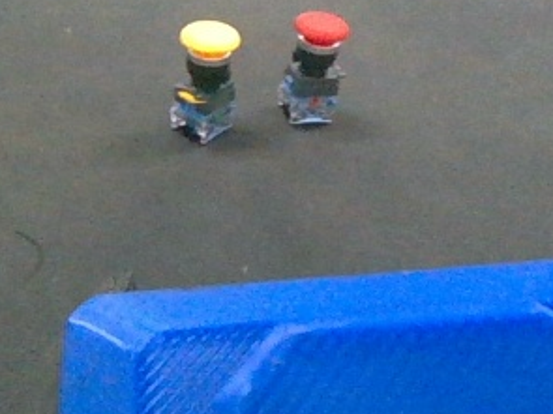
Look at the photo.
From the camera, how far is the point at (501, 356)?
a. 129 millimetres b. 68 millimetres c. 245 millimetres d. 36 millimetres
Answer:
b
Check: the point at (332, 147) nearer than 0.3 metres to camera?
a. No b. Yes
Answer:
a
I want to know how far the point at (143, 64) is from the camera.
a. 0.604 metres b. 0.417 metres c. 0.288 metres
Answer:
a
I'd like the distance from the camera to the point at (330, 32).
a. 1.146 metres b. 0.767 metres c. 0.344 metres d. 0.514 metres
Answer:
d
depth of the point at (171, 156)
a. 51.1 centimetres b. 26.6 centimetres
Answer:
a
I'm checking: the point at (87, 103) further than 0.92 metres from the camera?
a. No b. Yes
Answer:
a
